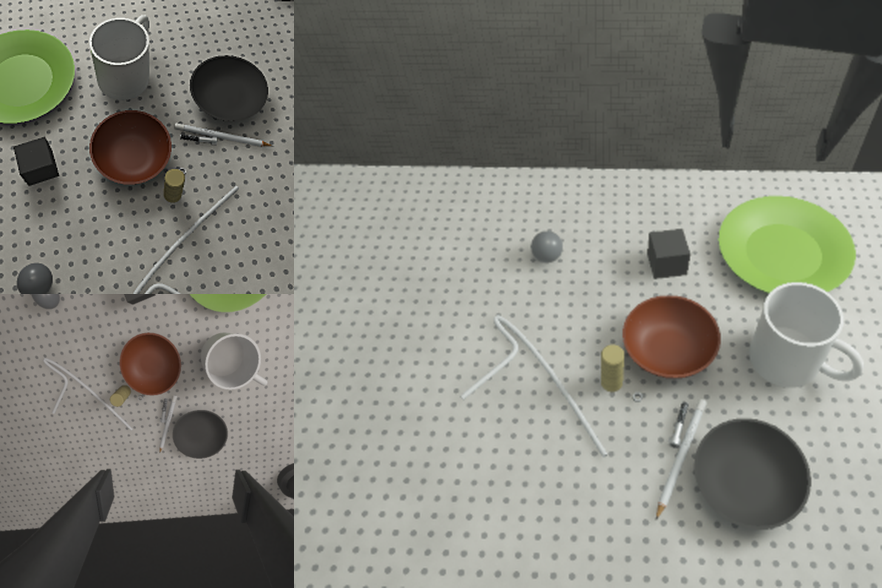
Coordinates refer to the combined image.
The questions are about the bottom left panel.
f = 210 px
pre-approach gripper alignment for the mug = Right 0.105m, up 0.031m
the bolt side relative to gripper (left/right) = Left
Gripper-view vertical move to the bowl seen at 150,363 = Up
the bowl seen at 150,363 horizontal side vs hand = Left
